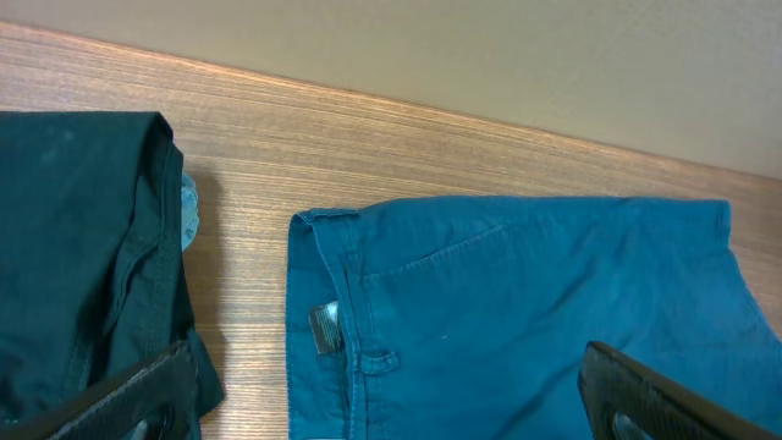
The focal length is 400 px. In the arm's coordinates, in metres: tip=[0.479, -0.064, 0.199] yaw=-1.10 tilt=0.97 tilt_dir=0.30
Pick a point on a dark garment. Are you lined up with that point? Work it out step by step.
Dark garment: pixel (479, 285)
Spot straight below the gripper: (314, 405)
Gap right in the image ≈ 0.128 m
Gap up in the image ≈ 0.095 m
Image right, in the arm's axes = (cos(yaw), sin(yaw)) = (cos(-1.10), sin(-1.10)) = (0.454, -0.891)
Image up, in the arm's axes = (-sin(yaw), cos(yaw)) = (0.891, 0.454)
Move = gap right · image right + gap up · image up = 0.128 · (0.454, -0.891) + 0.095 · (0.891, 0.454) = (0.143, -0.071) m
New position = tip + move = (0.479, -0.064) + (0.143, -0.071) = (0.622, -0.135) m
Distance to move = √(0.143² + (-0.071)²) = 0.160 m
Lined up (within 0.02 m)? 0.160 ≥ 0.02, so no
